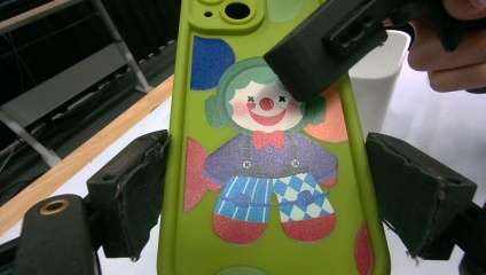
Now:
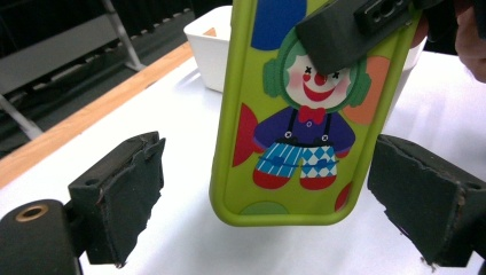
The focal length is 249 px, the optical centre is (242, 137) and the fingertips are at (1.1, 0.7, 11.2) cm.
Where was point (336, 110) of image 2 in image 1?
[296, 131]
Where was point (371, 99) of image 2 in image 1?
[334, 114]
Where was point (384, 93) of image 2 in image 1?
[346, 106]
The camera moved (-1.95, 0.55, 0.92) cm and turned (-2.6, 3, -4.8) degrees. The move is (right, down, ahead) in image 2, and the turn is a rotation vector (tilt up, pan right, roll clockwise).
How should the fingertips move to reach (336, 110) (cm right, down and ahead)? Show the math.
In image 1: (296, 131)
Lens distortion: small
Corrected for the turn = (296, 131) rotated by (2.6, -3, 4.8) degrees = (283, 124)
Parallax in x = 283 - 336 = -53 px
Pixels from centre = 283 - 242 = 41 px
Depth = (focal length * move right - pixels from centre * move ahead) / parallax = (249 * (-1.95) - 41 * 0.92) / (-53) = (-485.55 - 37.72) / (-53) = -523.27 / (-53) = 9.9 cm
Right of the camera = (x - centre x) * depth / focal length = (336 - 242) * 9.9 / 249 = 3.7 cm
Down from the camera = (y - centre y) * depth / focal length = (110 - 137) * 9.9 / 249 = -1.1 cm
Offset = (right, down, depth) - fingertips = (3.7, -1.1, 9.9) - (1.1, 0.7, 11.2) = (2.6, -1.8, -1.3) cm
Between the fingers? no
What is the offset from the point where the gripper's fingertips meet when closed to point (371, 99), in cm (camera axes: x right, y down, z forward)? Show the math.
In image 1: (334, 114)
Lens distortion: small
Corrected for the turn = (334, 114) rotated by (2.6, -3, 4.8) degrees = (322, 110)
Parallax in x = 322 - 371 = -49 px
Pixels from centre = 322 - 242 = 80 px
Depth = (focal length * move right - pixels from centre * move ahead) / parallax = (249 * (-1.95) - 80 * 0.92) / (-49) = (-485.55 - 73.6) / (-49) = -559.15 / (-49) = 11.4 cm
Right of the camera = (x - centre x) * depth / focal length = (371 - 242) * 11.4 / 249 = 5.9 cm
Down from the camera = (y - centre y) * depth / focal length = (99 - 137) * 11.4 / 249 = -1.7 cm
Offset = (right, down, depth) - fingertips = (5.9, -1.7, 11.4) - (1.1, 0.7, 11.2) = (4.8, -2.4, 0.2) cm
Between the fingers? no
